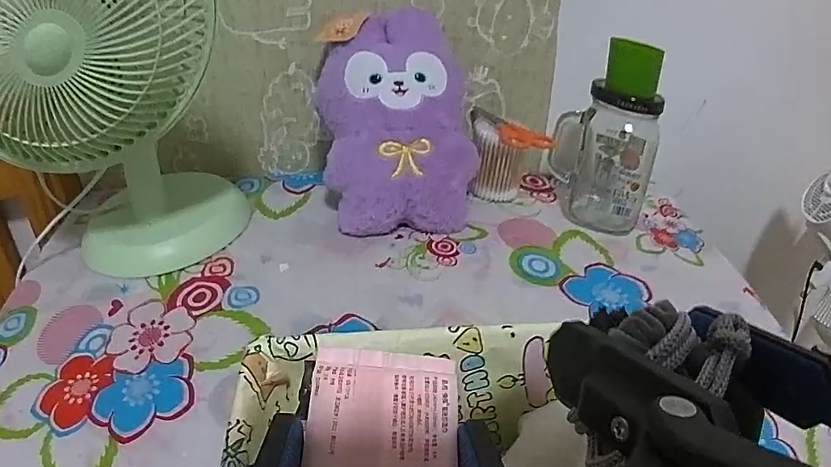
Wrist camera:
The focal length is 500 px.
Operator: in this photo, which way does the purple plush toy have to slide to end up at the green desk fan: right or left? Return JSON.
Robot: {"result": "left"}
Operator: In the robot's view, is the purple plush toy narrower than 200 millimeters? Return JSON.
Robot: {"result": true}
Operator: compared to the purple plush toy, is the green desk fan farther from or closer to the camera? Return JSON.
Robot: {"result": "closer"}
